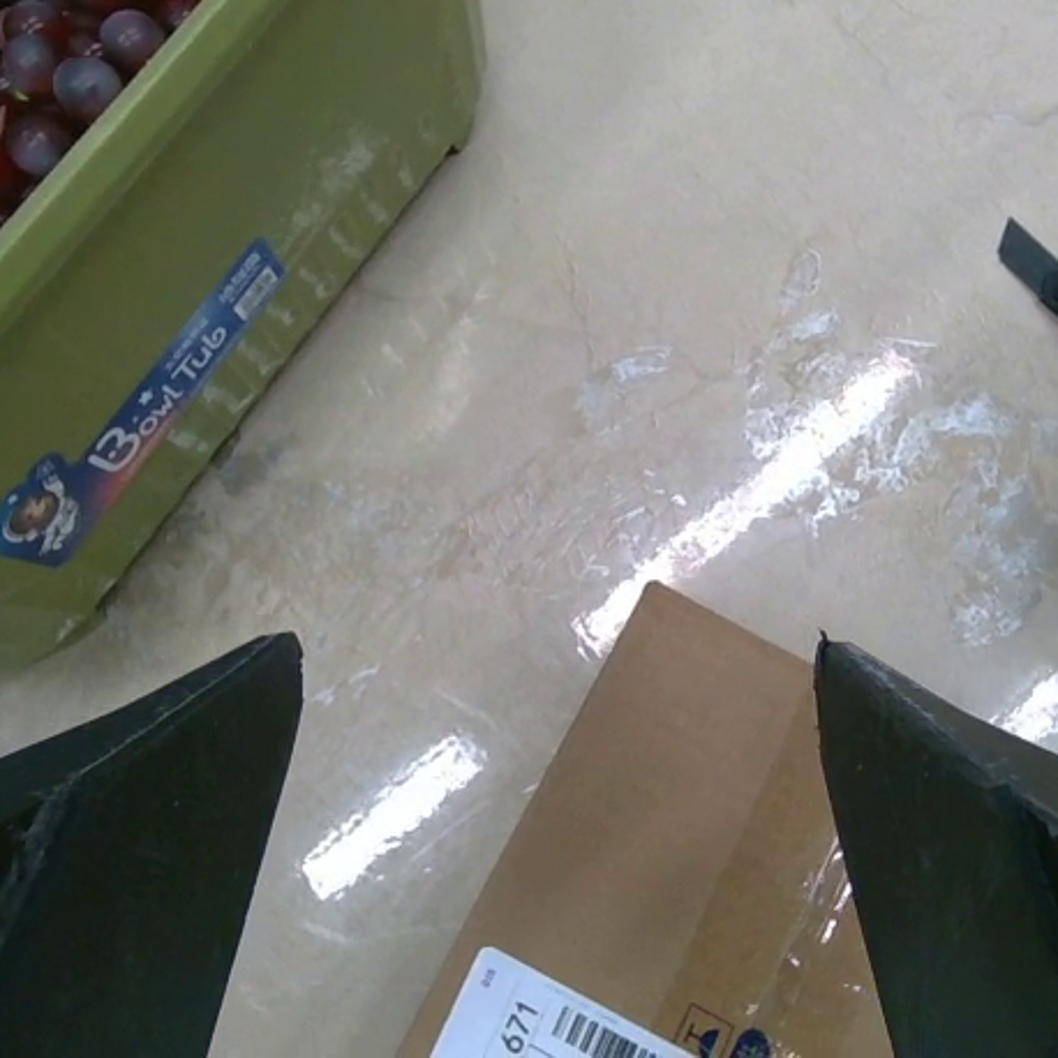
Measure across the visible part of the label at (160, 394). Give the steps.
Actual span: about 12.1 cm
Edge pixels: (10, 557), (280, 266)
Apparent span = sqrt((280 - 10)^2 + (557 - 266)^2) = 397 px
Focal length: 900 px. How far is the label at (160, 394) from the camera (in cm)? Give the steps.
Distance from the camera = focal length * actual span / apparent span = 900 * 12.1 / 397 = 27.4 cm
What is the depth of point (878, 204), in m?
0.376
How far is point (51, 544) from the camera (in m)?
0.272
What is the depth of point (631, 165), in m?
0.383
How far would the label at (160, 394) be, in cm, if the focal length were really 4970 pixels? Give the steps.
Distance from the camera = focal length * actual span / apparent span = 4970 * 12.1 / 397 = 151.5 cm
